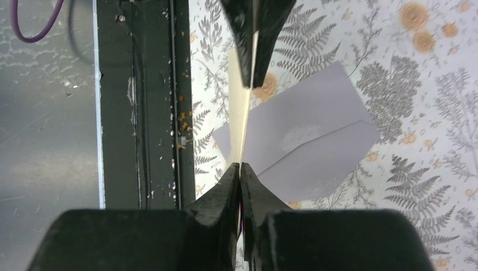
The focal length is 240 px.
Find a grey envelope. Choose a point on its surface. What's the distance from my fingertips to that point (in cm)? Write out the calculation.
Where the fingertips would meet: pixel (239, 168), depth: about 14.9 cm
Grey envelope: pixel (313, 135), depth: about 36.3 cm
Forward = object depth - fingertip depth = 36.3 - 14.9 = 21.4 cm
Right of the fingertips: about 10.8 cm
Down from the fingertips: about -2.3 cm
Straight-line distance = sqrt(forward^2 + right^2 + down^2) = sqrt(21.4^2 + 10.8^2 + (-2.3)^2) = 24.1 cm
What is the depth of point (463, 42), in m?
0.345
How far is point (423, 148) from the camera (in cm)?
34.9
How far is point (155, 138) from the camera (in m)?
0.388
